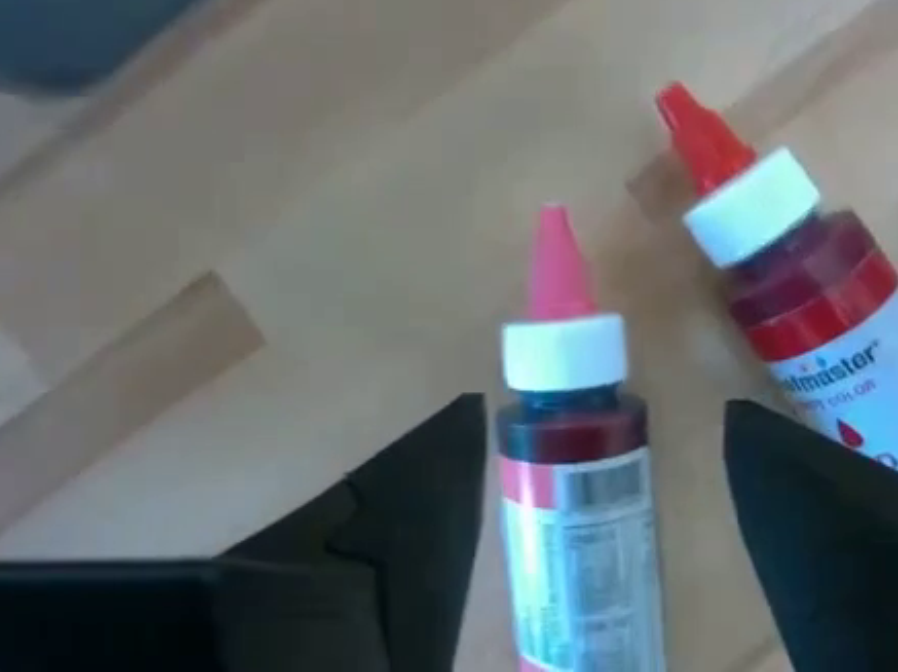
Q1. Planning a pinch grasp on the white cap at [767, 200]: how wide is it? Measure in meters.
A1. 0.015 m

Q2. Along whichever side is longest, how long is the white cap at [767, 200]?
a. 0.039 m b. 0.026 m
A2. b

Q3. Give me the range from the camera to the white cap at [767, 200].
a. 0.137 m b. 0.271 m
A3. a

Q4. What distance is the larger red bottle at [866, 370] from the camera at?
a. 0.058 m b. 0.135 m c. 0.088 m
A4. b

